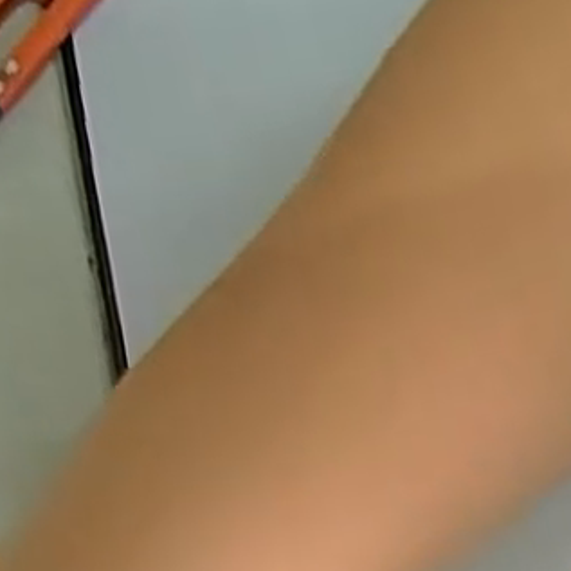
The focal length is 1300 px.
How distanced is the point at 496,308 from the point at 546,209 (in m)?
0.016

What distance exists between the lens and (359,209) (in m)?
0.200

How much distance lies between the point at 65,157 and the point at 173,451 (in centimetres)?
12.7

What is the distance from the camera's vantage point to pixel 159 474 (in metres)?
0.177

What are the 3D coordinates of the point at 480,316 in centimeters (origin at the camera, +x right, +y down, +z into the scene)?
(2.9, 0.5, 19.6)

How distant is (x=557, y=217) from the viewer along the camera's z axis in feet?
0.649

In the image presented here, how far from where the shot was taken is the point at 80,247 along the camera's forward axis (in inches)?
10.92

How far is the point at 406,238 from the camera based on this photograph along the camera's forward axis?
0.197 m

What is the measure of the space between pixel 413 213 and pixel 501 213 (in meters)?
0.013

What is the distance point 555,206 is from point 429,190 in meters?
0.019

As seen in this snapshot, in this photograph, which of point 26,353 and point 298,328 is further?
point 26,353

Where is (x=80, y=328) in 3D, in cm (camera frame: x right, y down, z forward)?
(-4.3, 0.9, 27.0)

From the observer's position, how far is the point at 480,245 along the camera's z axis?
197 mm

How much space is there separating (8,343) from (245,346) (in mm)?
95

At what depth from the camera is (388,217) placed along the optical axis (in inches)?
7.83

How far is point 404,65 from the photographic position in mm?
221

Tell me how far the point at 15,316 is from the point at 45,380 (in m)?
0.018

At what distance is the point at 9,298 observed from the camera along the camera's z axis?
10.77 inches

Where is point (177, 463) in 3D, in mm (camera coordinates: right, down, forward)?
(-15, 25, 178)
